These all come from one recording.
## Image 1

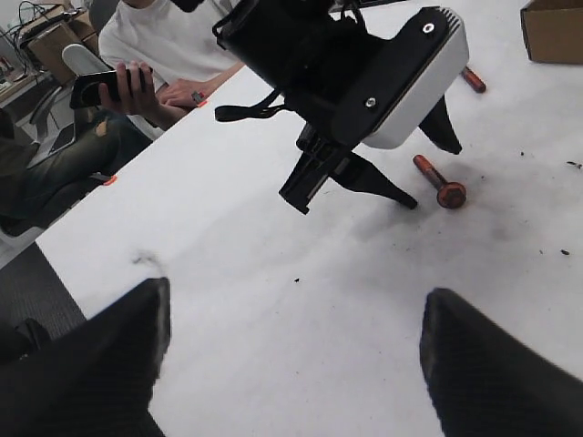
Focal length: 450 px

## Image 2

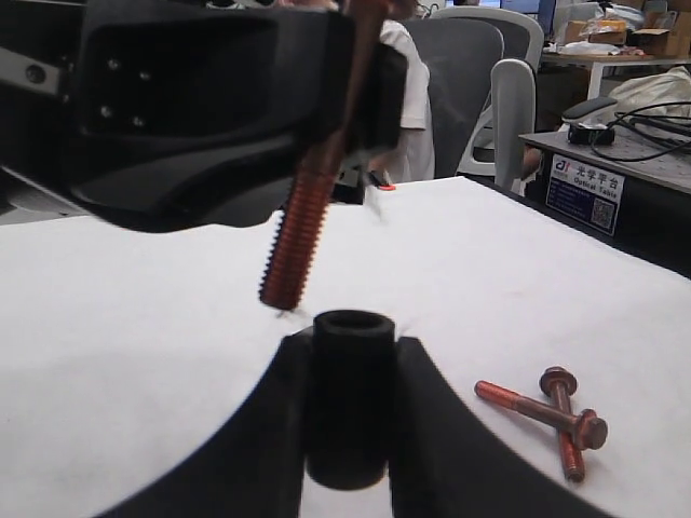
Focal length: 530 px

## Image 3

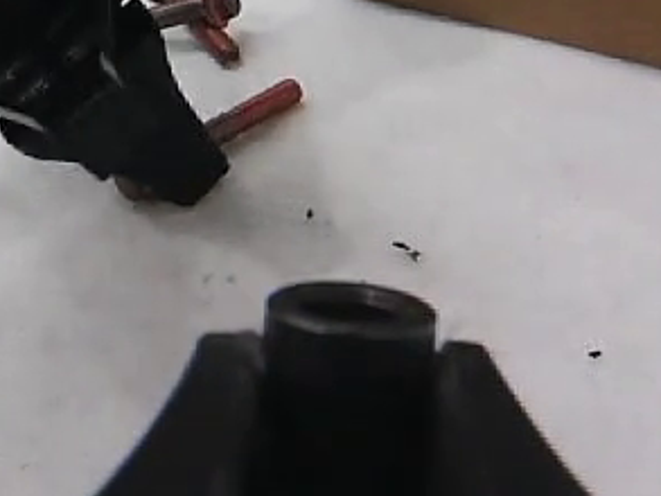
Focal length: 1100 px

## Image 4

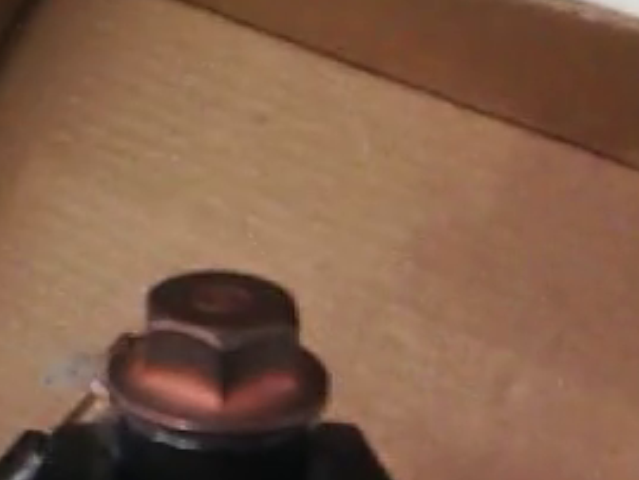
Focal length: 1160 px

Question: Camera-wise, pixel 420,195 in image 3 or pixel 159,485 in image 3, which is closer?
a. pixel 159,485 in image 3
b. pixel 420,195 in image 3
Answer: a

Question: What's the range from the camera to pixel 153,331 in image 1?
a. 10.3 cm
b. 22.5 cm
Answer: a

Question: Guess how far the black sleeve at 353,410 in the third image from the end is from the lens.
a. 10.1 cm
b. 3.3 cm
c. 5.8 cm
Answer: a

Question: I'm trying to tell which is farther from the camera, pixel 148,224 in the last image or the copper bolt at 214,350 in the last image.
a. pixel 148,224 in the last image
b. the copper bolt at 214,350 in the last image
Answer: a

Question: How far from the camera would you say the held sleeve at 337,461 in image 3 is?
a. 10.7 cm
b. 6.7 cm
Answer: a

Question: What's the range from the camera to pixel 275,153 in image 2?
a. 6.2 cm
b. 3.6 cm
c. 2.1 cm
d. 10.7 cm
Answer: d

